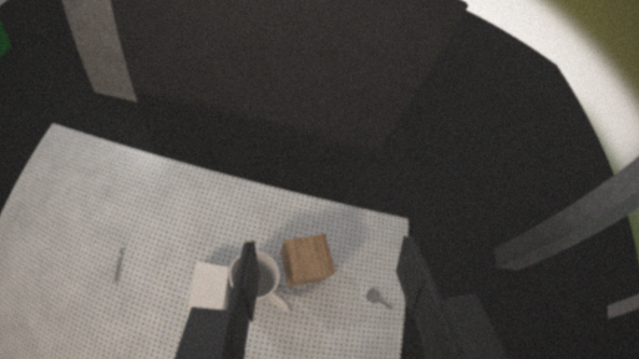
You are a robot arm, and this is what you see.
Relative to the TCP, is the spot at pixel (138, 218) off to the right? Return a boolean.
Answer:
False
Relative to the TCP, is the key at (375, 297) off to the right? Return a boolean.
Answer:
True
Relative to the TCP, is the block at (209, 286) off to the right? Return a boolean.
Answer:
False
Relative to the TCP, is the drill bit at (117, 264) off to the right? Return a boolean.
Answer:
False
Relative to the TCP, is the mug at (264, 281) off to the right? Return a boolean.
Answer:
False
